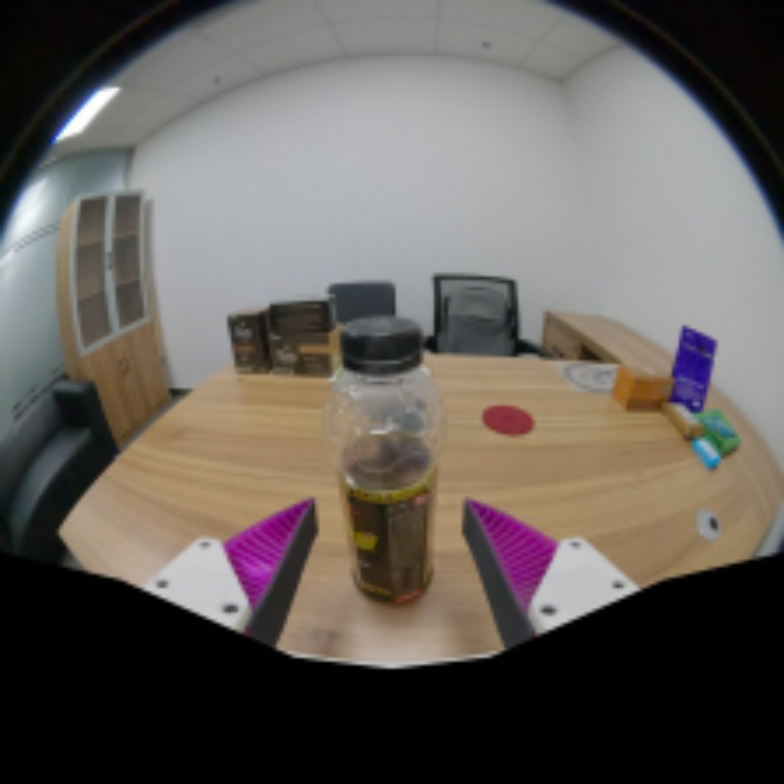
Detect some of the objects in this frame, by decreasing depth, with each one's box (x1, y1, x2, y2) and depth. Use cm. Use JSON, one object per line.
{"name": "black office chair", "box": [329, 280, 396, 322], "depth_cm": 157.0}
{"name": "black office chair", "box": [424, 273, 550, 357], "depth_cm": 129.5}
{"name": "wooden cabinet", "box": [542, 312, 620, 364], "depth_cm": 120.1}
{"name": "black box", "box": [228, 308, 273, 374], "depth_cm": 64.2}
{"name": "black box", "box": [270, 329, 340, 378], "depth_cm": 64.0}
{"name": "black box", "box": [270, 294, 336, 336], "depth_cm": 60.9}
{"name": "red round coaster", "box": [483, 406, 536, 434], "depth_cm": 49.3}
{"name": "orange box", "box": [612, 364, 676, 410], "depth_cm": 47.5}
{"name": "plastic bottle", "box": [326, 315, 444, 602], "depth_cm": 14.5}

